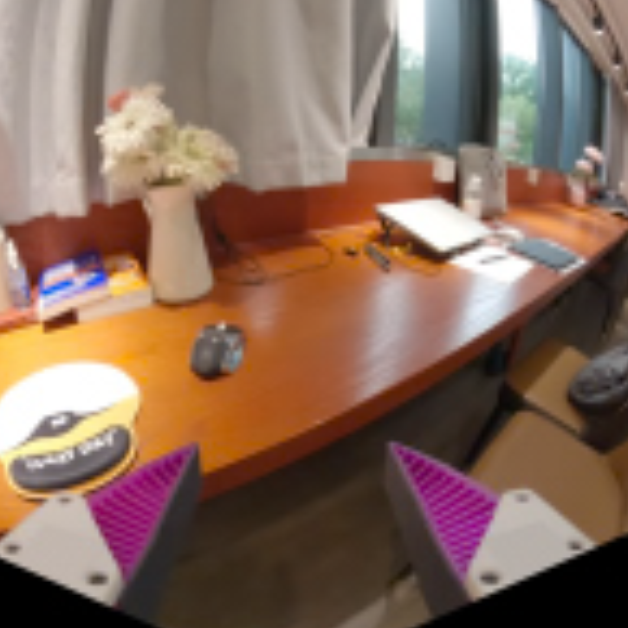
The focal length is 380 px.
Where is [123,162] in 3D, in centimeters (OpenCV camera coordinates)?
(-30.4, -24.4, 52.0)

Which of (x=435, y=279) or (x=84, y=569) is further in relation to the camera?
(x=435, y=279)

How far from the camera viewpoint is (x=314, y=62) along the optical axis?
74.7 centimetres

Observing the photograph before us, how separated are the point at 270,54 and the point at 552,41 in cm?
240.3

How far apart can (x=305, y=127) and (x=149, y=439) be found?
71.8cm

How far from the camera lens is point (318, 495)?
46.20 inches

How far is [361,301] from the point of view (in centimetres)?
71.8

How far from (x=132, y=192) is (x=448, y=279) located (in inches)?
27.93

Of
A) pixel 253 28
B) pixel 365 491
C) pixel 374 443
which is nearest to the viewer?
pixel 253 28

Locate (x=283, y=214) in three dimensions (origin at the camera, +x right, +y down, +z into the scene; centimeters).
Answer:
(-8.0, -26.9, 100.0)

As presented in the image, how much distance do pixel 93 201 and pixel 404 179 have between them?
38.23 inches

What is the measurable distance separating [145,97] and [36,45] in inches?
12.97

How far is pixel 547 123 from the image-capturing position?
1931mm

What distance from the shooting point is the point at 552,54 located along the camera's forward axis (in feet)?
5.50

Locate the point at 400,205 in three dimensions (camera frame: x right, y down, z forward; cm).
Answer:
(25.3, -30.9, 104.4)

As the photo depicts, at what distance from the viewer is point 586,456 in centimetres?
68.9

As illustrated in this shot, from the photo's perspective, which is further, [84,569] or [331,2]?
[331,2]

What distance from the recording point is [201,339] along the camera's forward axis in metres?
0.51

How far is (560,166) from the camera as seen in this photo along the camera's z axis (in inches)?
80.71

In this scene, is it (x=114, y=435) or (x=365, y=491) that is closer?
(x=114, y=435)

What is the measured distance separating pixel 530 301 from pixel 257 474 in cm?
69.1

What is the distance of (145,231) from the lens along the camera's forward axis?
0.80 m

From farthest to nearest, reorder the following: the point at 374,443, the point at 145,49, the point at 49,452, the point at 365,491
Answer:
the point at 374,443
the point at 365,491
the point at 145,49
the point at 49,452
